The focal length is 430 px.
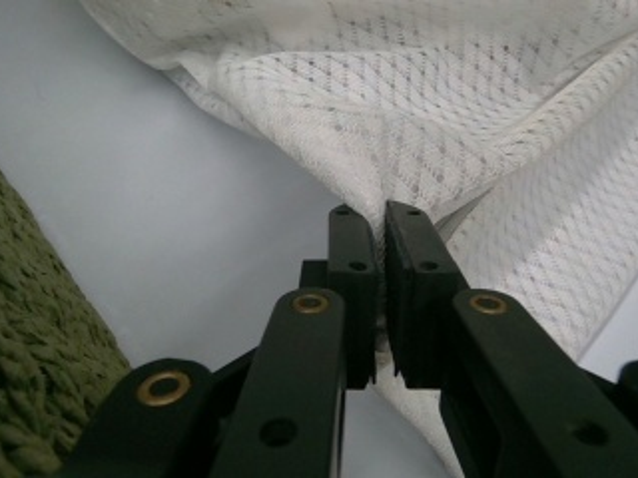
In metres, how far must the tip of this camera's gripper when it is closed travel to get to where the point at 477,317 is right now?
0.044

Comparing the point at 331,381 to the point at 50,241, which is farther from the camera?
the point at 50,241

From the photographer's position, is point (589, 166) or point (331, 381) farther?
point (589, 166)

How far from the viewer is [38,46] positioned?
19.9 centimetres

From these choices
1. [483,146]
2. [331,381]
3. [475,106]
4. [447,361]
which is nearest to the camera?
[331,381]

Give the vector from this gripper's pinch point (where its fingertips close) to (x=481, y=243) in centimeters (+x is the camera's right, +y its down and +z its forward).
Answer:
(4.7, 0.0, 5.5)

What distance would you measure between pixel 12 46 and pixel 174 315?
14.7 centimetres

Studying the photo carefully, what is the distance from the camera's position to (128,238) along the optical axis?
0.163m

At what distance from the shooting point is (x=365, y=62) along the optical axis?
15.7 centimetres

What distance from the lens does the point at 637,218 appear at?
0.585 ft

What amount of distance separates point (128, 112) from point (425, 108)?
4.86 inches

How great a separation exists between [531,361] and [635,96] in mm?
202

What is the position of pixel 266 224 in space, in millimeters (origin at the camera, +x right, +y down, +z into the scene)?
(-20, -6, 169)

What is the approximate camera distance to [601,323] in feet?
0.525

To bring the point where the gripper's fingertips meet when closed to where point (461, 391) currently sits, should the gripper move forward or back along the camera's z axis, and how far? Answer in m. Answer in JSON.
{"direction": "back", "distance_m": 0.038}

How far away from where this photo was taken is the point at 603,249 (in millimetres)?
171

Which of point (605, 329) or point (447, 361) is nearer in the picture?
point (447, 361)

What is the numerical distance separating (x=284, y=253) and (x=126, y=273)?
56mm

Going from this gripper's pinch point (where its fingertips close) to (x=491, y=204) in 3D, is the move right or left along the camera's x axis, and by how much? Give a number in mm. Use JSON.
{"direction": "right", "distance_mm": 53}

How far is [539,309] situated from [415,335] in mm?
101

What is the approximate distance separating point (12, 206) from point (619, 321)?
0.222 meters

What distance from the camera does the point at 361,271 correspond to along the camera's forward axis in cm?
8.2

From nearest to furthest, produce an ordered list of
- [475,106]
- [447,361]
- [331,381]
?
[331,381]
[447,361]
[475,106]

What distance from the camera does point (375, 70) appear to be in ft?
0.520

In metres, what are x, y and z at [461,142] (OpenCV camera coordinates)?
(0.047, -0.032, 0.139)

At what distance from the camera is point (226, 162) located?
0.589 feet

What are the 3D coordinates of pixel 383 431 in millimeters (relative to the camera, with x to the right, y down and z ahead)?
(21, 63, 140)
